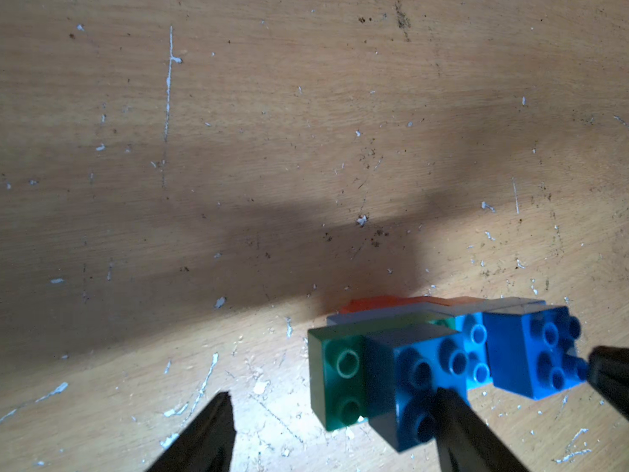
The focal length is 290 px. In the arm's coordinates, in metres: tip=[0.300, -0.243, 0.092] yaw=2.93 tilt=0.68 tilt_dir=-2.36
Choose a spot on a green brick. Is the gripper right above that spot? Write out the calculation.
Green brick: pixel (337, 378)
Where the gripper would land: (327, 404)
Error right in the picture ≈ 0.003 m
Error up in the picture ≈ 0.008 m
Picture right, in the arm's axes = (cos(yaw), sin(yaw)) = (cos(2.93), sin(2.93)) = (-0.978, 0.210)
Picture up, in the arm's axes = (-sin(yaw), cos(yaw)) = (-0.210, -0.978)
Move = error right × picture right + error up × picture up = 0.003 × (-0.978, 0.210) + 0.008 × (-0.210, -0.978) = (-0.005, -0.007) m
Target = tip + move = (0.300, -0.243) + (-0.005, -0.007) = (0.295, -0.250) m
Length of the move = √((-0.005)² + (-0.007)²) = 0.009 m
Lined up (within 0.02 m)? 0.009 < 0.02, so yes
